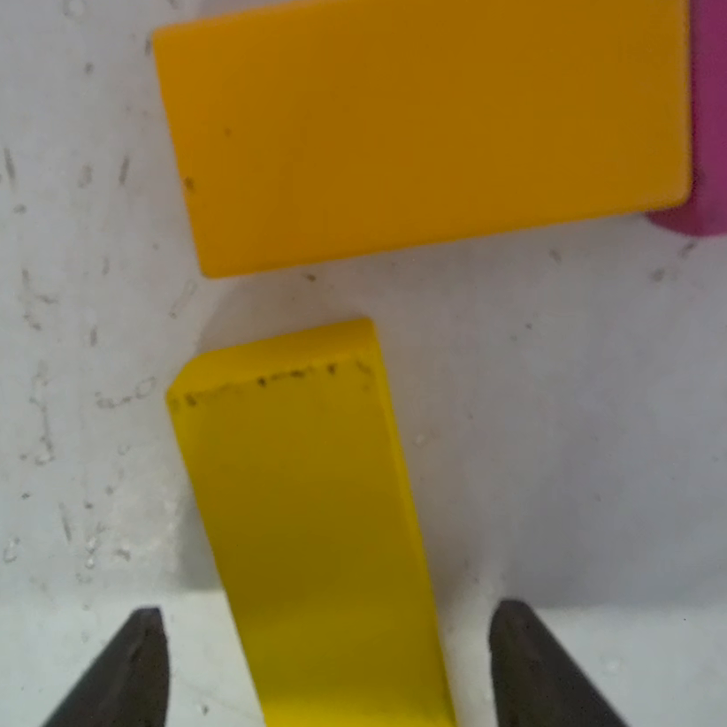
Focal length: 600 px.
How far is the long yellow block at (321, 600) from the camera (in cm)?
9.0
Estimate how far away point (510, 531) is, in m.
0.100
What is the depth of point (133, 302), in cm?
9.4
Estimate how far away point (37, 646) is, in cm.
11.2
